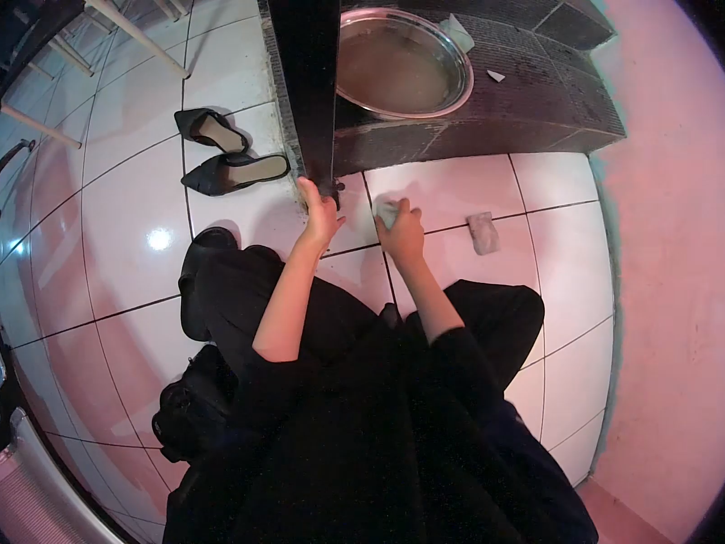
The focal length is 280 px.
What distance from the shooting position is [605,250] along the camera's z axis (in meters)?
0.68

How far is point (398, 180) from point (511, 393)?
62.5cm

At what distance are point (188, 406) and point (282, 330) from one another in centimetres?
34.4

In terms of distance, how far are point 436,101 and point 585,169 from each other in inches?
28.19

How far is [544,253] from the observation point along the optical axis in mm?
636

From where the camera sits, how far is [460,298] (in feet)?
1.81

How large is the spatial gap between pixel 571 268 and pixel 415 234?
54.2cm

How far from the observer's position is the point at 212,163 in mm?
504

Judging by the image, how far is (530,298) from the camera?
0.50 metres

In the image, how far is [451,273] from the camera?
1.974ft

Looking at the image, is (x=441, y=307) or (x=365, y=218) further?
(x=365, y=218)

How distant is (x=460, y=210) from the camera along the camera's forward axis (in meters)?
0.60

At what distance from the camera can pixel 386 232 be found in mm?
496

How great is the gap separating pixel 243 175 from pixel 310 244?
0.942 feet

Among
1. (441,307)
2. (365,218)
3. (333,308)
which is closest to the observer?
(441,307)

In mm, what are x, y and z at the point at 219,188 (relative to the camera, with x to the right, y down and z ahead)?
(-299, -180, 517)

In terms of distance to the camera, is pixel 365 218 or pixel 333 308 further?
pixel 365 218

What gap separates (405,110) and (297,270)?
0.28 metres

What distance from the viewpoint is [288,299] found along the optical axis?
0.36m

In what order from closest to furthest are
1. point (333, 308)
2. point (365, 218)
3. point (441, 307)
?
point (441, 307) < point (333, 308) < point (365, 218)

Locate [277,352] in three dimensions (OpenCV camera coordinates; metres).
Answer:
(-0.109, 0.104, 0.338)

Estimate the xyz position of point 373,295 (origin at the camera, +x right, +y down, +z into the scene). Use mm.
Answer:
(22, 47, 569)
